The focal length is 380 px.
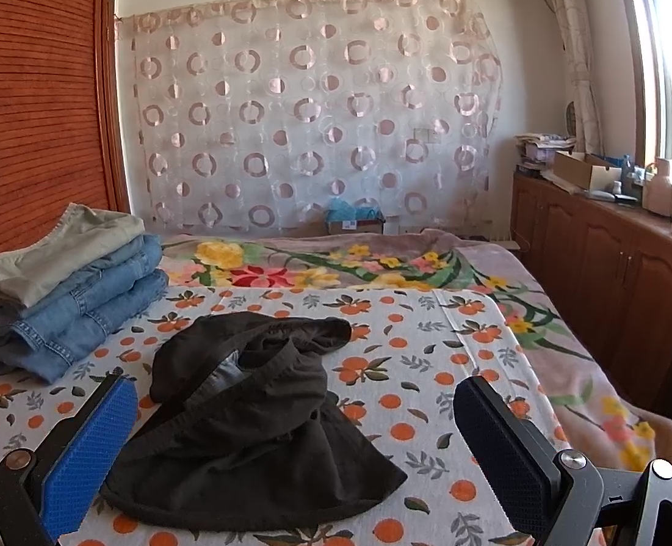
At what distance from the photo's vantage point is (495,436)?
3.13 inches

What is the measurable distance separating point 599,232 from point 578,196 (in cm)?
23.2

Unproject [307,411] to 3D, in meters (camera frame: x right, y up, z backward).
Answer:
(-0.015, -0.079, -0.208)

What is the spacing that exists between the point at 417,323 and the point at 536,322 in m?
0.547

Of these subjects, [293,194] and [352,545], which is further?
[293,194]

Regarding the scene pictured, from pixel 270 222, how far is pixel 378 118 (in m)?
0.808

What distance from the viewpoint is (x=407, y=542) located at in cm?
14.7

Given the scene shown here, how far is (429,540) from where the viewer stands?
0.147 meters

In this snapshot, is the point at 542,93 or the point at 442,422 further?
the point at 542,93

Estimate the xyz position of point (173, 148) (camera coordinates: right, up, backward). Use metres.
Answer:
(-0.905, 0.709, -1.929)

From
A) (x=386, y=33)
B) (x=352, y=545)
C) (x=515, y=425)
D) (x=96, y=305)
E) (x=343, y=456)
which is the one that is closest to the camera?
(x=515, y=425)

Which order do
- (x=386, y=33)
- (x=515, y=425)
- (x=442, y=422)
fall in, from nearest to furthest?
1. (x=515, y=425)
2. (x=442, y=422)
3. (x=386, y=33)

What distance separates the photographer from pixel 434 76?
5.691ft

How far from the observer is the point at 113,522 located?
0.146 metres

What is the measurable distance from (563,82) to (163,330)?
7.504ft

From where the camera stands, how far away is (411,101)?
1798mm

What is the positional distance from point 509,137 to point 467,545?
2.088m

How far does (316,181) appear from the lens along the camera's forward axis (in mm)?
1983

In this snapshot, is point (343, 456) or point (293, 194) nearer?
point (343, 456)

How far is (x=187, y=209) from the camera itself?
2.064 metres

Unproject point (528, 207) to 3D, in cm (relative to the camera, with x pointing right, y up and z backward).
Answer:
(101.1, 33.5, -178.6)

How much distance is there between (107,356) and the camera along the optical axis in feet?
0.953

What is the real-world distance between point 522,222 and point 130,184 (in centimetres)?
224.2
